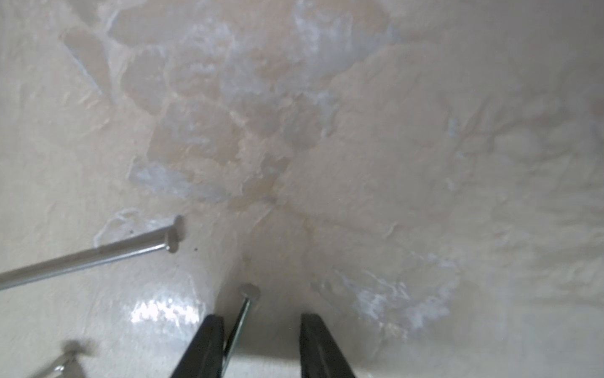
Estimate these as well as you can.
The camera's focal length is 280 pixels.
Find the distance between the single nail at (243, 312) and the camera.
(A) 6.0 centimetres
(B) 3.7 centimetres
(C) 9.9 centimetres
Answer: C
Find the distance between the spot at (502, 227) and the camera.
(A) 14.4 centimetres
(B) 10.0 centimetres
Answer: B
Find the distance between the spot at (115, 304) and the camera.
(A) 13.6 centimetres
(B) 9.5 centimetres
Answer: B
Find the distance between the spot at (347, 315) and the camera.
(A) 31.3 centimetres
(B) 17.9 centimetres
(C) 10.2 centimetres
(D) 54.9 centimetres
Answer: C
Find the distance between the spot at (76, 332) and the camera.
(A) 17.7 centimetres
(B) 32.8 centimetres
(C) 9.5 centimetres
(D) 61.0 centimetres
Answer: C
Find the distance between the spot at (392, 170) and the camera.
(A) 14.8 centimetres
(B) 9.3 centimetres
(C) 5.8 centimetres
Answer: B
